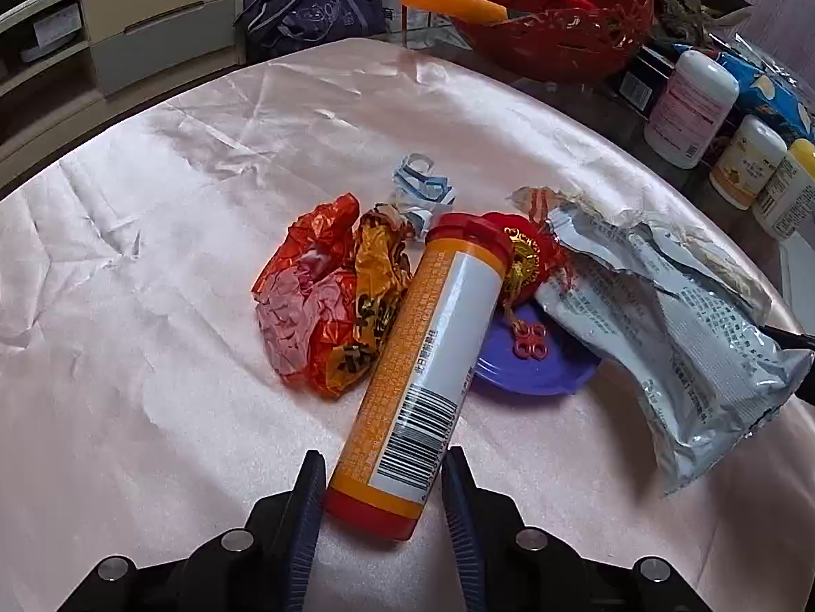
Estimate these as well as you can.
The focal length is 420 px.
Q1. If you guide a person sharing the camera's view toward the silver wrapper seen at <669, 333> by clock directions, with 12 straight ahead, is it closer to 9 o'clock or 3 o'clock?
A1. 3 o'clock

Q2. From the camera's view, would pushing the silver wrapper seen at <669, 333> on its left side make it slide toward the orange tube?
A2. No

